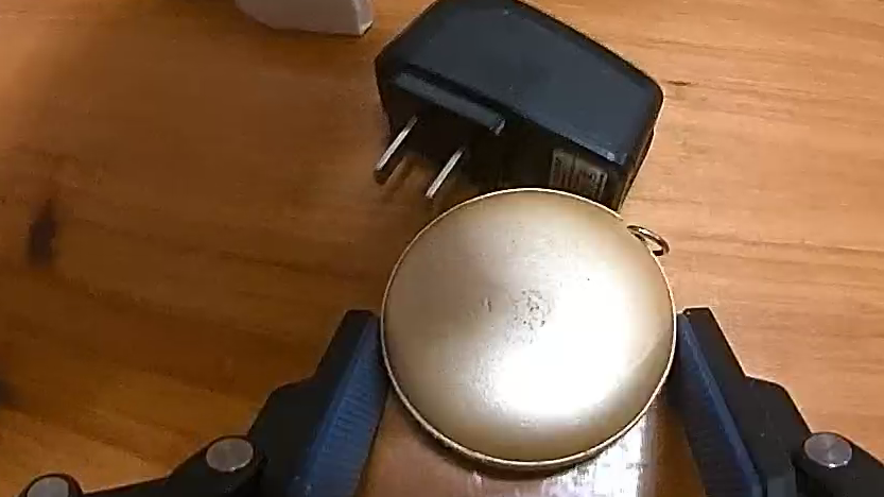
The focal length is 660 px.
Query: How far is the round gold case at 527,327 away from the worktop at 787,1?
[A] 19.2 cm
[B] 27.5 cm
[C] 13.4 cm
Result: [C]
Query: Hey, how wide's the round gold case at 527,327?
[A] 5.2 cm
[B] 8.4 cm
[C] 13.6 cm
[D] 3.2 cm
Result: [A]
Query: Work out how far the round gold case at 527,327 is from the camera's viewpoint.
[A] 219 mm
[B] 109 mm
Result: [B]
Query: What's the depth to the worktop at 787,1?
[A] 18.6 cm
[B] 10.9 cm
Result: [A]
